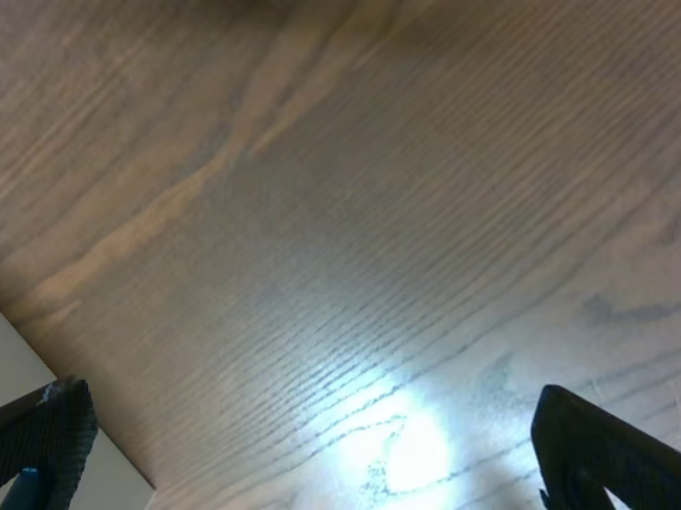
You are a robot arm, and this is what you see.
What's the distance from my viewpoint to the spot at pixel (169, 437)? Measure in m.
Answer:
0.290 m
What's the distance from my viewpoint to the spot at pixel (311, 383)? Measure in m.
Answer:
0.282 m
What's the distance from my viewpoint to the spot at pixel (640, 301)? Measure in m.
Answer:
0.269 m
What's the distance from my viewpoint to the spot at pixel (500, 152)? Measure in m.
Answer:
0.254 m
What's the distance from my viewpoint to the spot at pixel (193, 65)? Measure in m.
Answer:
0.247 m
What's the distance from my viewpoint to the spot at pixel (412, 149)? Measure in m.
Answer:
0.254 m
